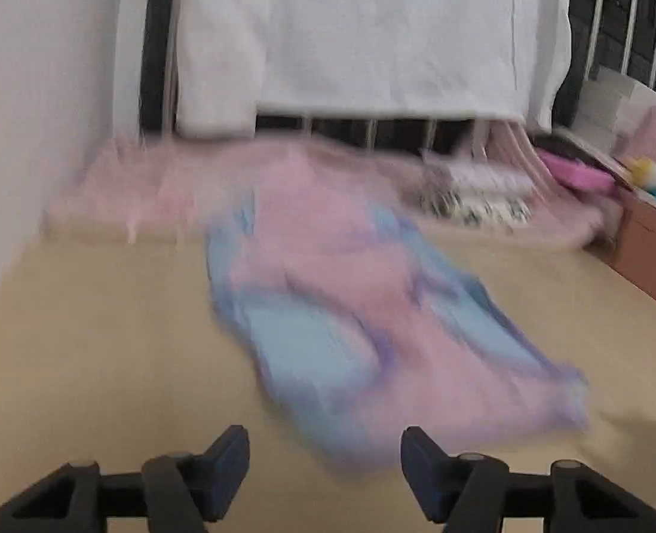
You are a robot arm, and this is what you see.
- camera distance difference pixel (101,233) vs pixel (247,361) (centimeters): 18.1
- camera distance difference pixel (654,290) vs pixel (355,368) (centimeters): 26.6
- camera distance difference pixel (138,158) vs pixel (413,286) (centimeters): 24.1
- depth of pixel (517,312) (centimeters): 44.2
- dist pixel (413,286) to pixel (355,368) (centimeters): 17.3
